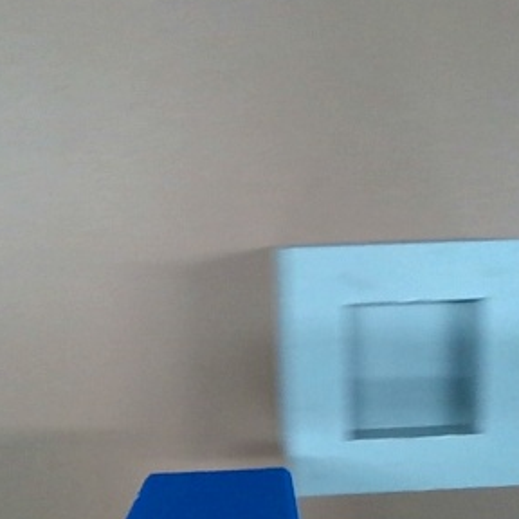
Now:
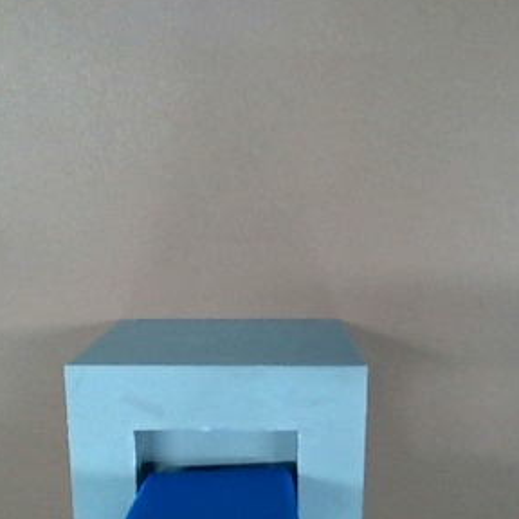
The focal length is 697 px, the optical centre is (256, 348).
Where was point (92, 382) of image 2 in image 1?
[304, 262]
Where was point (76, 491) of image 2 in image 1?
[291, 359]
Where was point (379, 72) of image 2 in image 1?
[493, 19]
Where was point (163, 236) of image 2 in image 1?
[310, 168]
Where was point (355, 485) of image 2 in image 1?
out of view
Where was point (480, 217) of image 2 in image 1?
out of view
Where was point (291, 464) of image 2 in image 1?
[467, 332]
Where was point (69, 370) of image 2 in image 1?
[285, 251]
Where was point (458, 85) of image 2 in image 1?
out of view
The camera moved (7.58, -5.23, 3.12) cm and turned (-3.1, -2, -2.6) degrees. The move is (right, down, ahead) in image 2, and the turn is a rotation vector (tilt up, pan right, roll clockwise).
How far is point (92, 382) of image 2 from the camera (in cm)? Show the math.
Same point in image 1: (304, 262)
Lens distortion: small
Without the rotation = (304, 262) rotated by (3.1, 2, 2.6) degrees = (334, 226)
Disparity in x = 334 - 92 = 242 px
Pixels from centre = 334 - 256 = 78 px
Depth = (focal length * move right - pixels from centre * move ahead) / disparity = (697 * 7.58 - 78 * 3.12) / 242 = (5283.26 - 243.36) / 242 = 5039.9 / 242 = 20.8 cm
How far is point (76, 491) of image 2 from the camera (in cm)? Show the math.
Same point in image 1: (291, 359)
Lens distortion: small
Without the rotation = (291, 359) rotated by (3.1, 2, 2.6) degrees = (316, 323)
Disparity in x = 316 - 76 = 240 px
Pixels from centre = 316 - 256 = 60 px
Depth = (focal length * move right - pixels from centre * move ahead) / disparity = (697 * 7.58 - 60 * 3.12) / 240 = (5283.26 - 187.2) / 240 = 5096.06 / 240 = 21.2 cm
